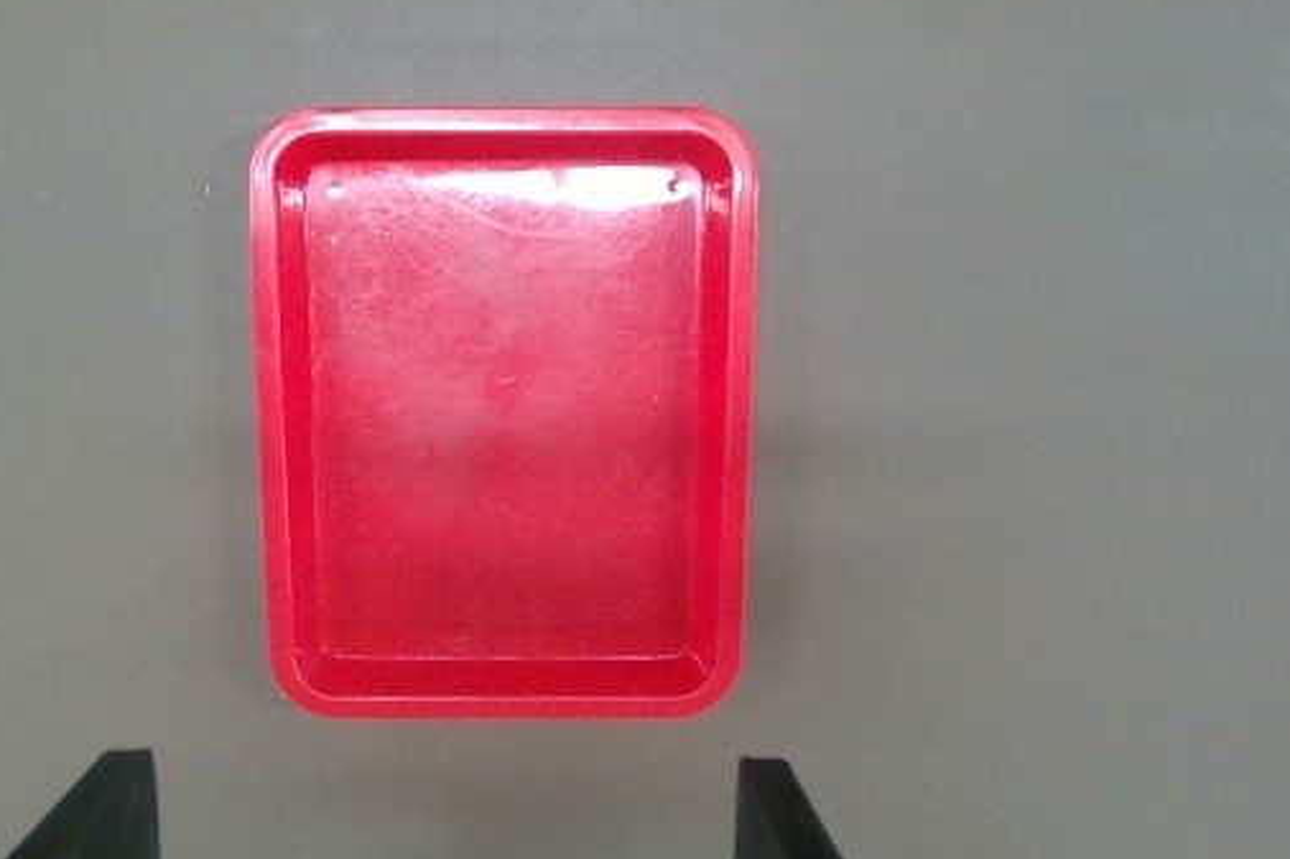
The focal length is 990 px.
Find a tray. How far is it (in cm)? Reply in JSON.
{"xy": [503, 416], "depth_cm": 55.9}
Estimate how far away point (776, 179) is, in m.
0.539
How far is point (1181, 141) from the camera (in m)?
0.535
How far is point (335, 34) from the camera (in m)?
0.529
